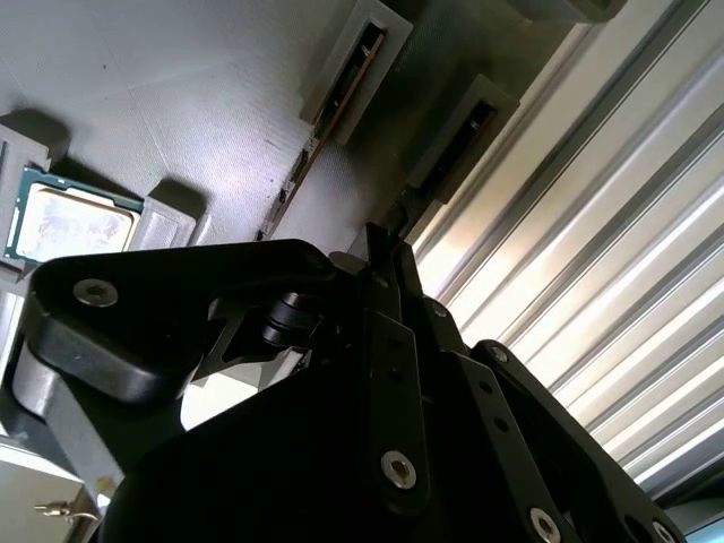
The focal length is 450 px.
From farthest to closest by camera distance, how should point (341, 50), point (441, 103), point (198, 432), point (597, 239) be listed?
point (597, 239) → point (441, 103) → point (341, 50) → point (198, 432)

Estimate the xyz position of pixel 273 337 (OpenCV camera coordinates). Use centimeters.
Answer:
(-2.2, 1.7, 11.5)

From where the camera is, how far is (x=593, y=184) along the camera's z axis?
6.47 inches

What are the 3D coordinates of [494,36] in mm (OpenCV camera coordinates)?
(41, -71, 135)

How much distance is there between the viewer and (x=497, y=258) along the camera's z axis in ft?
0.588

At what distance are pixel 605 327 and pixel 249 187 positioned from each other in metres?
0.164

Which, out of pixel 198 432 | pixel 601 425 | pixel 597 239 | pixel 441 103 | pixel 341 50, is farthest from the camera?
pixel 601 425

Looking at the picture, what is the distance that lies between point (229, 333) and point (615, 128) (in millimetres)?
144

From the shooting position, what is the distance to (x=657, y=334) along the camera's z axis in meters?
0.202

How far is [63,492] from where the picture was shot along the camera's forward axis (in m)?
0.253

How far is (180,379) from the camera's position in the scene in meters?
0.071

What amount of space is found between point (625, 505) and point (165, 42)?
159mm

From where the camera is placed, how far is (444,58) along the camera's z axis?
0.452 ft

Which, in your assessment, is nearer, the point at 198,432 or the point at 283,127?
the point at 198,432

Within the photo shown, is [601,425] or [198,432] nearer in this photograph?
[198,432]

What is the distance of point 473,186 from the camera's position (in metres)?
0.163

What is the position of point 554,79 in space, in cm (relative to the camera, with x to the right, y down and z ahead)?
(6.3, -6.2, 14.5)

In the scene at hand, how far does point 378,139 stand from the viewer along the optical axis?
150 millimetres

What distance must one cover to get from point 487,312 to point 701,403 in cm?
13.5

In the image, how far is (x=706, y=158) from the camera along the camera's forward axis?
16.0 cm

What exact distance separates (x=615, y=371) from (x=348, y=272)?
0.536 ft

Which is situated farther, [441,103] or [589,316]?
[589,316]

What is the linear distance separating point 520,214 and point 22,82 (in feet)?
0.563
